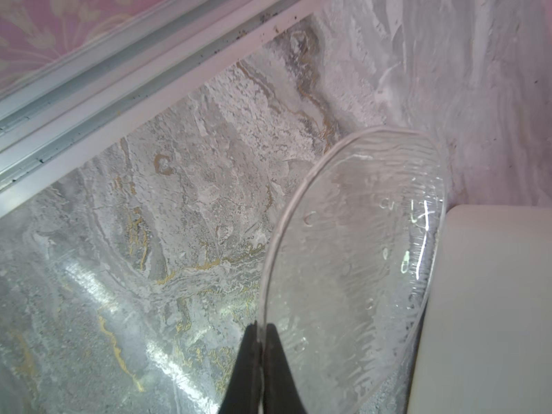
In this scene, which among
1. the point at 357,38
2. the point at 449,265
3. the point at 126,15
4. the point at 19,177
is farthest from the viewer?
the point at 449,265

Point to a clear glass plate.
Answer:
[353,251]

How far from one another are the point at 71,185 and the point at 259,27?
6.69 inches

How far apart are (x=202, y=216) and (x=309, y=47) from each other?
151 millimetres

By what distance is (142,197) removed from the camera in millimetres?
154

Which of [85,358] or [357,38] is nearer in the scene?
[85,358]

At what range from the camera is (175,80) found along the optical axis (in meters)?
0.161

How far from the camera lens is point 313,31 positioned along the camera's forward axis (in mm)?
187

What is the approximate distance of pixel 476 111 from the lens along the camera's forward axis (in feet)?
0.859

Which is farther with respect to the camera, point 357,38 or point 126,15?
point 357,38

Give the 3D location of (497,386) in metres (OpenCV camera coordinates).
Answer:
(0.167, 0.127, 0.189)

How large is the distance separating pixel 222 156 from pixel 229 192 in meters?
0.026

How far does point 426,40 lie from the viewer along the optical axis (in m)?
0.230

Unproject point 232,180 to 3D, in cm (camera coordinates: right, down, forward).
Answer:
(-3.4, -1.9, 17.4)

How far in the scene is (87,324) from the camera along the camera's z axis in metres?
0.149

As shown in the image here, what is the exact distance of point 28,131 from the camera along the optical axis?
142 millimetres

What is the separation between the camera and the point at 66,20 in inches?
5.61

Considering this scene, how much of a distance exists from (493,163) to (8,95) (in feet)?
1.477
